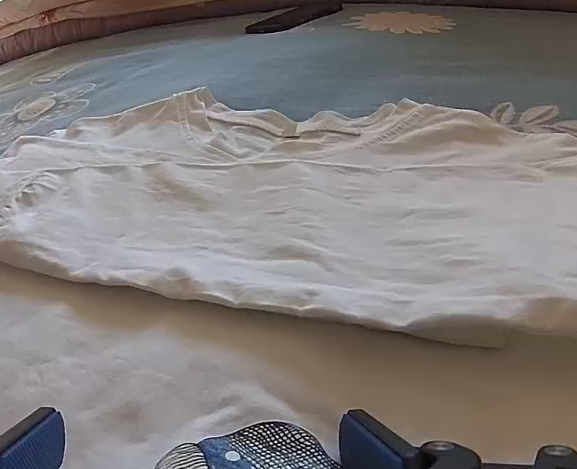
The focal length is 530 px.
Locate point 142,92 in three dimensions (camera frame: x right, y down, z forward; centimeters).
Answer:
(-14.7, -15.1, 53.1)

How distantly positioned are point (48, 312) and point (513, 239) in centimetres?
21.3

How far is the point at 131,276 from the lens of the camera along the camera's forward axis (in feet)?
0.76

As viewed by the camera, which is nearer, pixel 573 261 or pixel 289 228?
pixel 573 261

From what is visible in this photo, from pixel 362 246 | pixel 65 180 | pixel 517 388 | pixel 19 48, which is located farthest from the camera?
pixel 19 48

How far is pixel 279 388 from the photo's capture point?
0.568ft

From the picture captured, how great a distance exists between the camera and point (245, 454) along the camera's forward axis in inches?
5.93

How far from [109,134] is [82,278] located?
222 mm

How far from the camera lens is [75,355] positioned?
200mm

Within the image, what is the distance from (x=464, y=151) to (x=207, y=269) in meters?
0.17

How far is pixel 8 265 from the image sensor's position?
0.27 meters

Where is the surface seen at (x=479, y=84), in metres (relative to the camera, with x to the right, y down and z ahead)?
(0.162, -0.126, 0.416)

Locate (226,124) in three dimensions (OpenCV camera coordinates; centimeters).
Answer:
(-4.6, -8.5, 40.2)

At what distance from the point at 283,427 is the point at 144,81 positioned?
1.629 feet

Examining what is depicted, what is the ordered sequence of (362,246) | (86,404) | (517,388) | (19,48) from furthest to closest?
(19,48) > (362,246) > (86,404) > (517,388)

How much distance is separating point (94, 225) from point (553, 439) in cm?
25.1

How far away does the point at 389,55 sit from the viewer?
52.2 cm

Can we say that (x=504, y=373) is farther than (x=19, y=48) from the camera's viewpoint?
No

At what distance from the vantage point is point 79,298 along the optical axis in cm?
23.4

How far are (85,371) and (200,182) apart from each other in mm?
152

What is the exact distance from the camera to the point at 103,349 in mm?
203

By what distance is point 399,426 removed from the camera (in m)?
0.15
